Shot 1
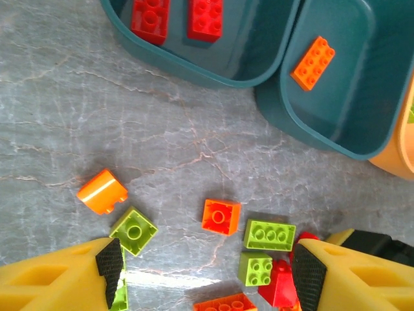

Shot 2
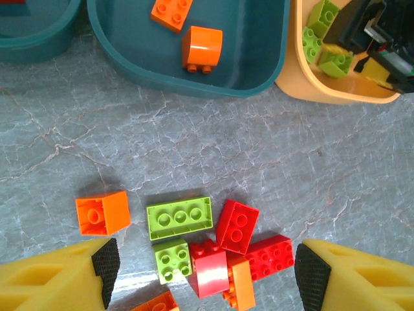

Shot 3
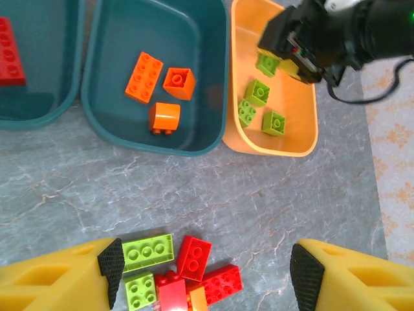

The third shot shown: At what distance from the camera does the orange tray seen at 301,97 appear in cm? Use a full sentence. Seen from the camera, the orange tray seen at 301,97 lies at a depth of 43.0 cm.
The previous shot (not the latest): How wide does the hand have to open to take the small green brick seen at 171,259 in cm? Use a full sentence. The width across the small green brick seen at 171,259 works out to 3.1 cm.
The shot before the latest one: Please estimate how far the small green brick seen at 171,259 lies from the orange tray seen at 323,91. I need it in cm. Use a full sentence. The actual distance between the small green brick seen at 171,259 and the orange tray seen at 323,91 is close to 21.7 cm.
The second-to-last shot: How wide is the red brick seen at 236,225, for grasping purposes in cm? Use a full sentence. The real width of the red brick seen at 236,225 is roughly 3.8 cm.
